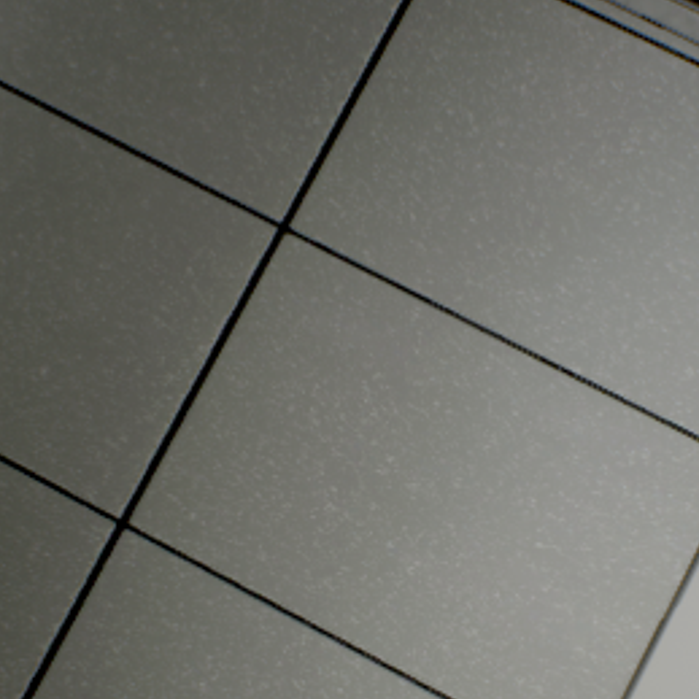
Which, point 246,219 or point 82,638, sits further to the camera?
point 246,219

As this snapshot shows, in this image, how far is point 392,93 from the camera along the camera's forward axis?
4.44ft

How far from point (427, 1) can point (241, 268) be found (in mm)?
481

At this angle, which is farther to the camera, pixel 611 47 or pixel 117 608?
pixel 611 47

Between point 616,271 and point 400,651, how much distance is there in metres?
0.62

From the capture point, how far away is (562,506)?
118cm

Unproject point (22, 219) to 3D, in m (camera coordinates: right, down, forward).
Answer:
(-0.48, -0.18, 1.36)

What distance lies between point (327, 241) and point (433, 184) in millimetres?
174

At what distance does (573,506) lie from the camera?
1178 mm

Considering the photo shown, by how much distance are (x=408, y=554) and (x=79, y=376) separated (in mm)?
544

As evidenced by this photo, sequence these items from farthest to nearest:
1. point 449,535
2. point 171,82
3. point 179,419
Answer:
point 171,82 > point 179,419 > point 449,535

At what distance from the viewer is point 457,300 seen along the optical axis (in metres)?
1.27

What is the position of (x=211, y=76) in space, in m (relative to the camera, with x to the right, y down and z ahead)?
(-0.20, -0.39, 1.39)

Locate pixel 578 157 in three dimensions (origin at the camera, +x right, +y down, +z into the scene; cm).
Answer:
(34, -27, 130)

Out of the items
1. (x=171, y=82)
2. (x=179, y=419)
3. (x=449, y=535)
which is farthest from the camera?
(x=171, y=82)

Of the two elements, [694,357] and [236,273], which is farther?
[236,273]

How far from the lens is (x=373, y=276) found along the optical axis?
4.23 ft

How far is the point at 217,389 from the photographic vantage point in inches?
50.1

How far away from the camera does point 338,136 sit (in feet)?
4.41

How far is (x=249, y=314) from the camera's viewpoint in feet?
4.25

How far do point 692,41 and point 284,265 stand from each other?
67 cm

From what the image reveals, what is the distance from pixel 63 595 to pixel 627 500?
0.81 metres

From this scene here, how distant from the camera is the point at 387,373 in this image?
4.11 feet
